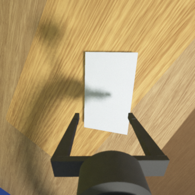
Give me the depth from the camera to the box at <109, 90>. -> 11.2 inches
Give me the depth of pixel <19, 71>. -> 15.0 inches
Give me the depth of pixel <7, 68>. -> 15.4 inches
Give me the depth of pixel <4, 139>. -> 19.3 inches
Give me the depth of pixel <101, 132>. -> 14.0 inches
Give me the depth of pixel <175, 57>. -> 10.1 inches
